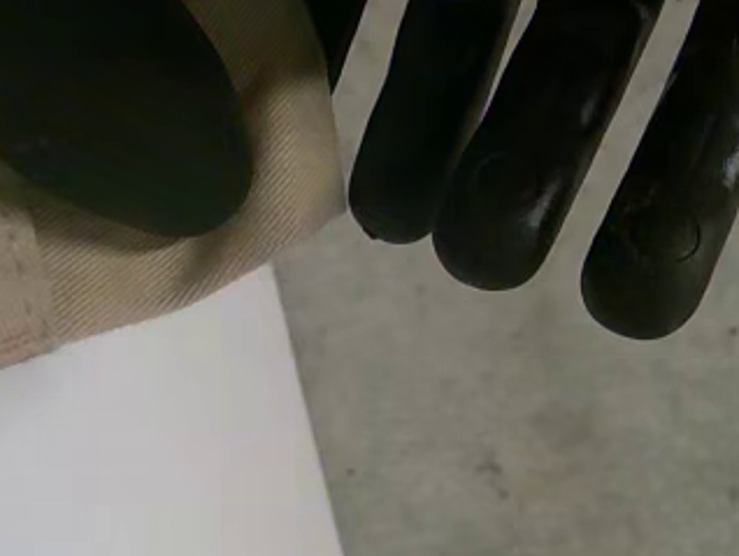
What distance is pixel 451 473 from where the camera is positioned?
580 mm

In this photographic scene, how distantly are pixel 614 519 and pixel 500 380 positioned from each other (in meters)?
0.112

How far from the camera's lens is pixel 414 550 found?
0.590 m

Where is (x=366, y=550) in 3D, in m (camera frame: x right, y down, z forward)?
(-0.002, 0.179, 0.595)

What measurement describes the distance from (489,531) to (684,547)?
0.120 m

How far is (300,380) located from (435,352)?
89 millimetres

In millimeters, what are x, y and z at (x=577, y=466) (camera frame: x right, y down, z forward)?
(129, 117, 566)

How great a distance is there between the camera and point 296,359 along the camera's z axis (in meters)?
0.587

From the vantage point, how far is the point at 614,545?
56.7 centimetres

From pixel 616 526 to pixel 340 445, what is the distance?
0.181 metres

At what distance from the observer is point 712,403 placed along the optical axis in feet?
1.798

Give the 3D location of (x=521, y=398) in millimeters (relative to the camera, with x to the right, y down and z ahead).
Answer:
(94, 75, 567)

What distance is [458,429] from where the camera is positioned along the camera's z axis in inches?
22.69

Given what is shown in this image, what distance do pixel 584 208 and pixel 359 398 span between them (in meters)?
0.183

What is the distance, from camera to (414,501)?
586mm

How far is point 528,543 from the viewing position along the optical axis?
1.890ft

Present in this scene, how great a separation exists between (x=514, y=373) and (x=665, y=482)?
11.4 cm

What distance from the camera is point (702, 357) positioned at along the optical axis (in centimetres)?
54.6
